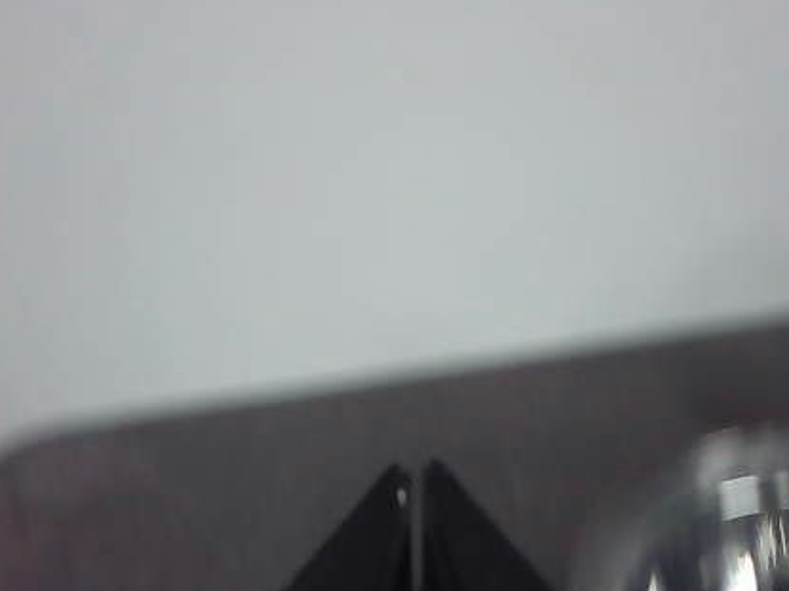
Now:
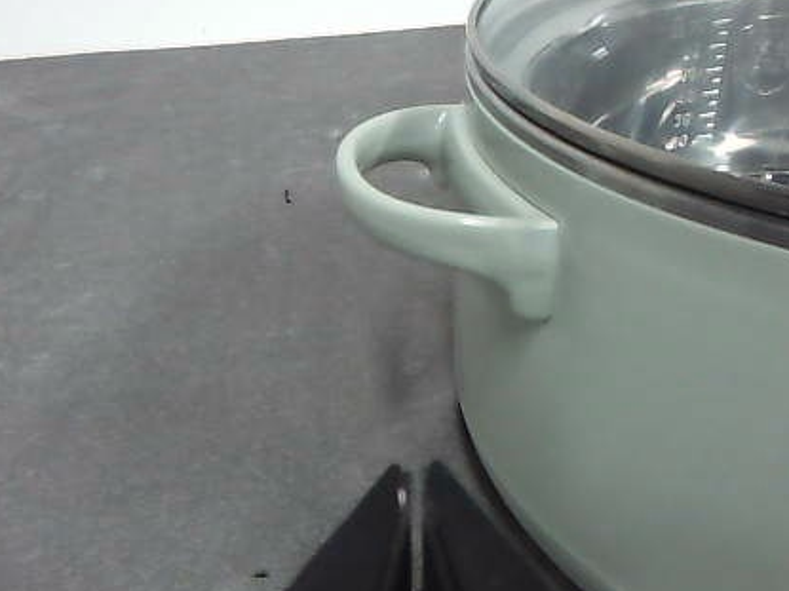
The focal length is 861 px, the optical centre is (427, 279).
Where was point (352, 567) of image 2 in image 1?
on the gripper
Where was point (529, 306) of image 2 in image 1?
out of view
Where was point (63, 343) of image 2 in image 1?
out of view
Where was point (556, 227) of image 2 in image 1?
out of view
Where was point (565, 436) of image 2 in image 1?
out of view
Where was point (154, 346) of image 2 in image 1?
out of view
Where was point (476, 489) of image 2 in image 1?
on the gripper
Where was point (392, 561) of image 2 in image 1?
on the gripper
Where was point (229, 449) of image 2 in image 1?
out of view
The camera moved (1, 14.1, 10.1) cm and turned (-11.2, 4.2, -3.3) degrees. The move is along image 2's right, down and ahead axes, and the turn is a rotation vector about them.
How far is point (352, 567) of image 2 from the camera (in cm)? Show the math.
Match in image 1: it moves with the camera, so can't triangulate
Depth ≈ 9.5 cm
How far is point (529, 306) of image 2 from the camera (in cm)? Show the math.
Match in image 1: out of view, so can't triangulate
Depth ≈ 19.2 cm
